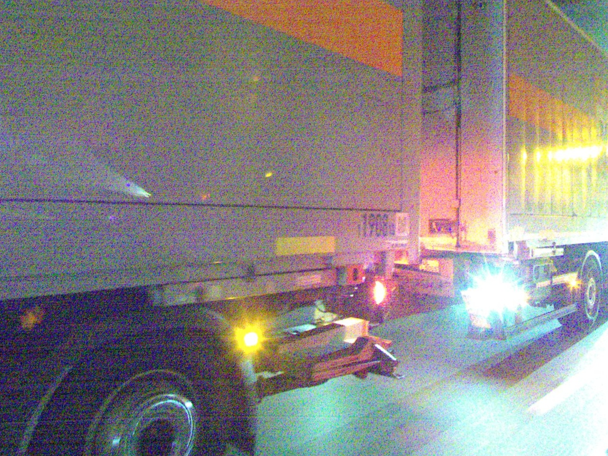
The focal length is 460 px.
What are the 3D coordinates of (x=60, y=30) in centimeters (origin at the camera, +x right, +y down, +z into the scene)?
(-88, -69, 156)

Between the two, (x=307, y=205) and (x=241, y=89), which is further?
(x=307, y=205)

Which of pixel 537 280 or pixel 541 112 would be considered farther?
pixel 537 280

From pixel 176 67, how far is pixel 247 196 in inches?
26.4

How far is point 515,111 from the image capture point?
4885 mm

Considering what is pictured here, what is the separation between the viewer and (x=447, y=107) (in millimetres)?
5056

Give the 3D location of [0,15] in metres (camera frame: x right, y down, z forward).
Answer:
(-1.02, -0.69, 1.44)

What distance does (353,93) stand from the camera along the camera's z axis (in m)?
2.93

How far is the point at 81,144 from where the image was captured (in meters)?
1.64

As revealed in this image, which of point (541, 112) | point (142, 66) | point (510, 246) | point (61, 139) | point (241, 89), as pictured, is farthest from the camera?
point (541, 112)

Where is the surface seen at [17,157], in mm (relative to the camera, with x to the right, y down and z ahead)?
(-998, -236, 1505)

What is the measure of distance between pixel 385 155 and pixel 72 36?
7.01 feet

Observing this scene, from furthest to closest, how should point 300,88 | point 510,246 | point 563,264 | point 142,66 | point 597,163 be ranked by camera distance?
point 597,163
point 563,264
point 510,246
point 300,88
point 142,66

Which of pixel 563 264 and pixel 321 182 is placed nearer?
pixel 321 182

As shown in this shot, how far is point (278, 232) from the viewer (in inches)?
97.3

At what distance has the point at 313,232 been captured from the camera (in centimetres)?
268

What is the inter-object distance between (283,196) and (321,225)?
34 cm

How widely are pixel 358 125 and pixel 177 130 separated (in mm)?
1344

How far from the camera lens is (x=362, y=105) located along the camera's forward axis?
301cm

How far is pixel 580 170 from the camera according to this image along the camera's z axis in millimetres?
6380

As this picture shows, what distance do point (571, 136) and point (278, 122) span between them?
5007mm

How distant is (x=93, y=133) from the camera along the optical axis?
1.68 meters

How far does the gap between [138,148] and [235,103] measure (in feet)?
1.96
